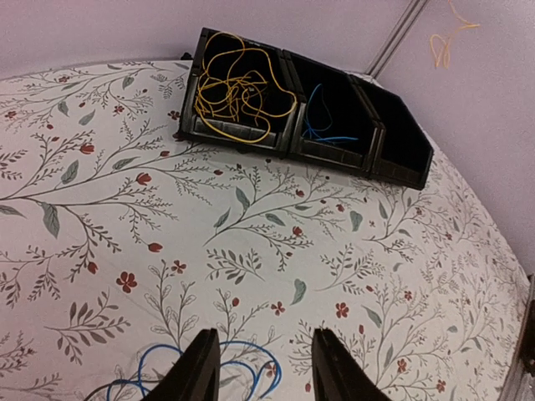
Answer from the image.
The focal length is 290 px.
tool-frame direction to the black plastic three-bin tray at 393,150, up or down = Down.
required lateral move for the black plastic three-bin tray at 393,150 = Right.
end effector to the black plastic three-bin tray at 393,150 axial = 380 mm.
